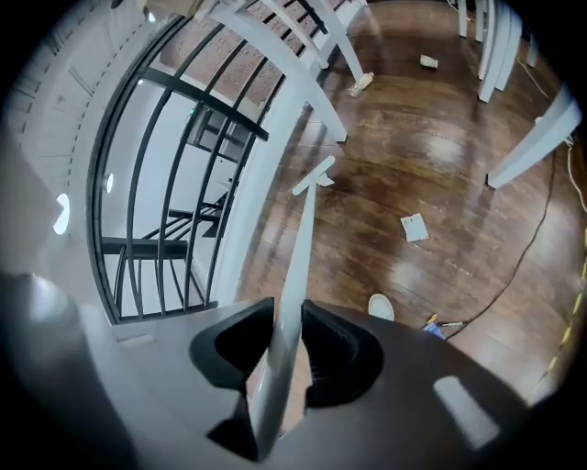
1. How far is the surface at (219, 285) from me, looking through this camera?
Roughly 1.087m.
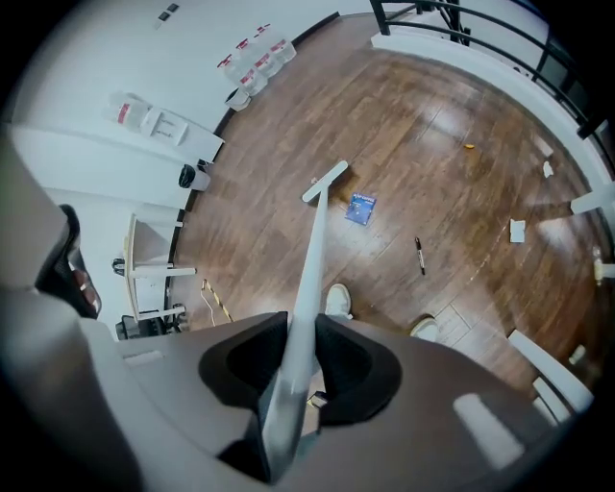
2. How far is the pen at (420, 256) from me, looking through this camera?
Roughly 0.462m.
